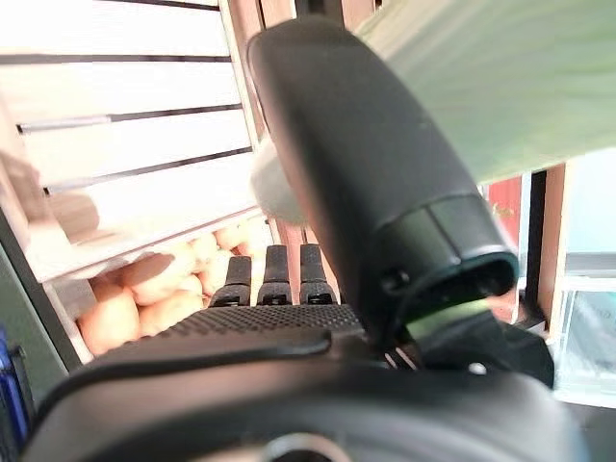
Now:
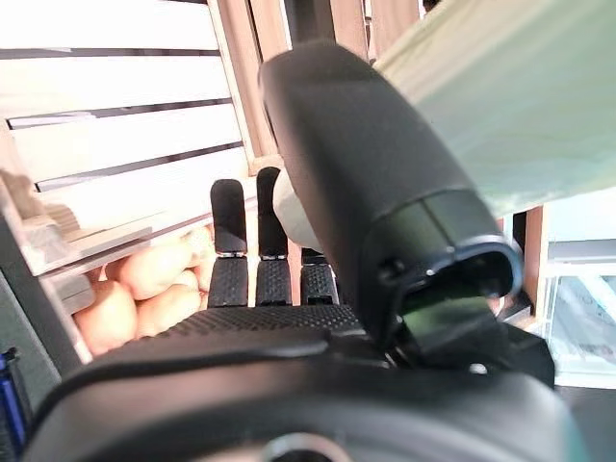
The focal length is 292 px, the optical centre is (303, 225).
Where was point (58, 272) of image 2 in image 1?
[61, 279]
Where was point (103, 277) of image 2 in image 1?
[106, 283]
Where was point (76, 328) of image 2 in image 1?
[78, 332]
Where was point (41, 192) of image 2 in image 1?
[51, 194]
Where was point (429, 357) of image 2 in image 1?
on the gripper
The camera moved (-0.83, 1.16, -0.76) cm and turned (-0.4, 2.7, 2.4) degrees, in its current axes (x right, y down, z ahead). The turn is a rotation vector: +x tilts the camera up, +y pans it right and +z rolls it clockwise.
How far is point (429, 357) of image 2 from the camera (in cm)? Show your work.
Same point in image 1: it moves with the camera, so can't triangulate
Estimated depth ≈ 5.5 cm
